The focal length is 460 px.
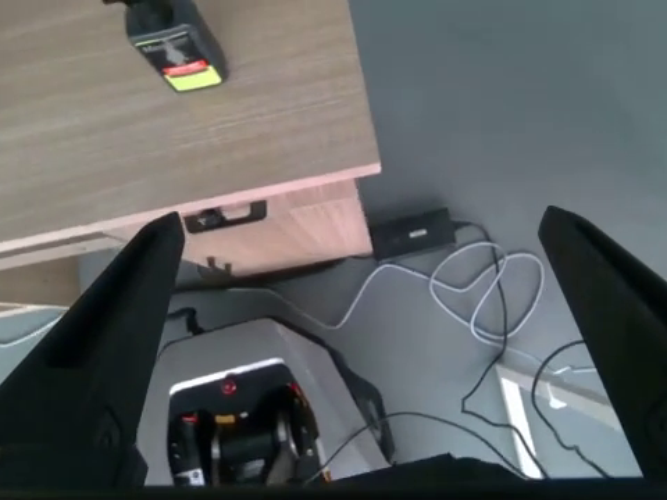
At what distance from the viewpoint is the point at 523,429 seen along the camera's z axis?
1.070 m

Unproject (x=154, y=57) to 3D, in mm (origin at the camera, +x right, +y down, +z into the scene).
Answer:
(-168, -182, 421)

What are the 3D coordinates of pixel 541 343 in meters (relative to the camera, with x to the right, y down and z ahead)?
(0.492, 0.222, 1.083)

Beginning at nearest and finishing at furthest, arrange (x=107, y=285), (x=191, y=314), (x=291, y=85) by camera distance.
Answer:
(x=107, y=285)
(x=291, y=85)
(x=191, y=314)

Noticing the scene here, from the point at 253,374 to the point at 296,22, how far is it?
26.27 inches

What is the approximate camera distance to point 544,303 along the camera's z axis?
1.096m

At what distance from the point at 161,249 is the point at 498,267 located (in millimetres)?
1111

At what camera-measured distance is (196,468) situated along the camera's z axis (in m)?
0.919

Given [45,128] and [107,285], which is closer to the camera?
[107,285]

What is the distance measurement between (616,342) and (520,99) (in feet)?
4.215

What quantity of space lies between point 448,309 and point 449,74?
2.108 feet

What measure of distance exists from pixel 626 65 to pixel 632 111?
134 mm

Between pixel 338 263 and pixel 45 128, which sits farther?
pixel 338 263

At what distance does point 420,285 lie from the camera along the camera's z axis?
1.142 m

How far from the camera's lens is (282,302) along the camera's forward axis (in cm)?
117.1

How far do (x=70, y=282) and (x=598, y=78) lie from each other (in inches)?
59.60

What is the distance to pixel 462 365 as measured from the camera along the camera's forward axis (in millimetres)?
1104

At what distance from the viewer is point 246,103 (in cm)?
48.2

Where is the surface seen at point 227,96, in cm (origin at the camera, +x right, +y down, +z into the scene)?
(-11.5, -16.6, 48.6)

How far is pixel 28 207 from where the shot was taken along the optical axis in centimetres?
48.7

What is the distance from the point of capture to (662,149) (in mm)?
1160

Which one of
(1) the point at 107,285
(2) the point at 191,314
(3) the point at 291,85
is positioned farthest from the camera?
(2) the point at 191,314

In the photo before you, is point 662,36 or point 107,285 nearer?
point 107,285
